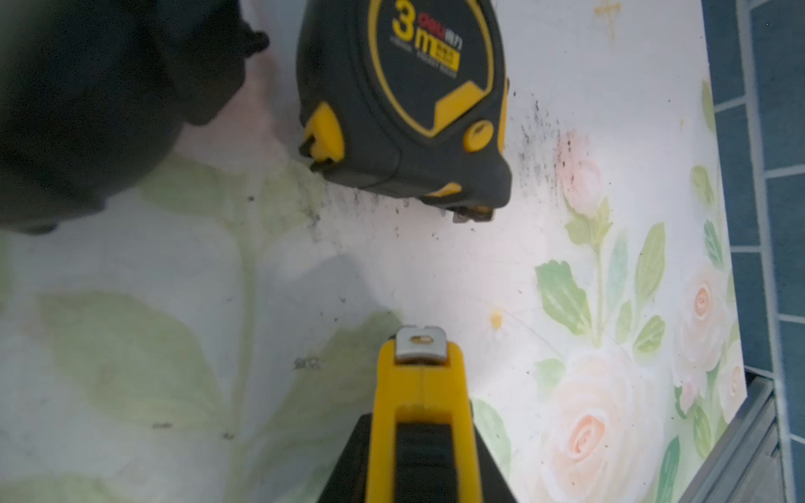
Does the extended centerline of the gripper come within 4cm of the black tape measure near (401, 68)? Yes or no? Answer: no
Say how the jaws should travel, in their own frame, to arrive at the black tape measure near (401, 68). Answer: 0.2cm left, then 9.6cm up, then 1.8cm forward
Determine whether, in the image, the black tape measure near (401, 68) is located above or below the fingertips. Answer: above
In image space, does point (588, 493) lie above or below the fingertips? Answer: below
